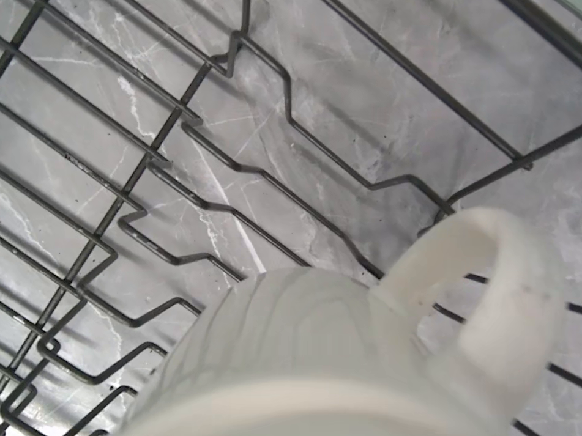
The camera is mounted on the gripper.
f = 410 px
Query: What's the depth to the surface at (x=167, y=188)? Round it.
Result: 23 centimeters
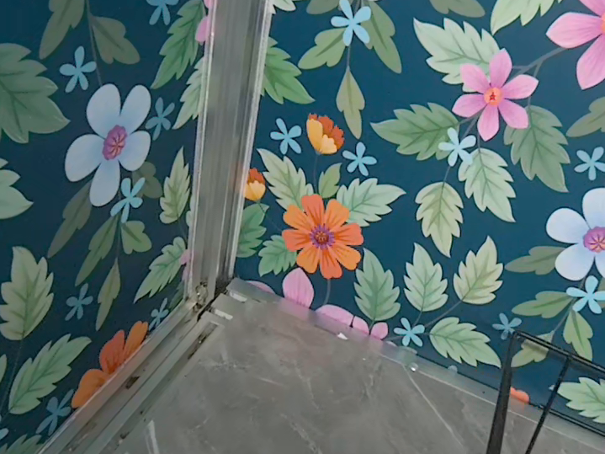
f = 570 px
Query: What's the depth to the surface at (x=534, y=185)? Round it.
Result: 47 centimeters
